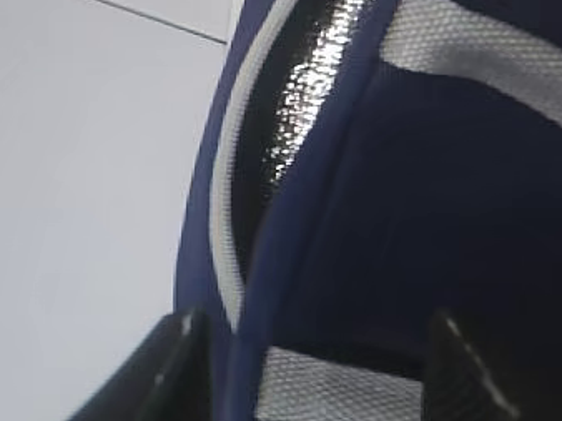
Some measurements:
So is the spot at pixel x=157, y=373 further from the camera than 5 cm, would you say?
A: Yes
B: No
A
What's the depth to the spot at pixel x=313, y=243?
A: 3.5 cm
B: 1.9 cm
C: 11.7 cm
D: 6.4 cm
C
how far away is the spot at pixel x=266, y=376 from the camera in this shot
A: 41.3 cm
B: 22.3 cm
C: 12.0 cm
C
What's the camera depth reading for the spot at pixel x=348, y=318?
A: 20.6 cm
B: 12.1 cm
B
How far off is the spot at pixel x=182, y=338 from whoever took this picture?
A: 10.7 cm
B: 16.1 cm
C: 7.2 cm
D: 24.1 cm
A
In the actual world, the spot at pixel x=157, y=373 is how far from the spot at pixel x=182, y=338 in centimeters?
1.0 cm
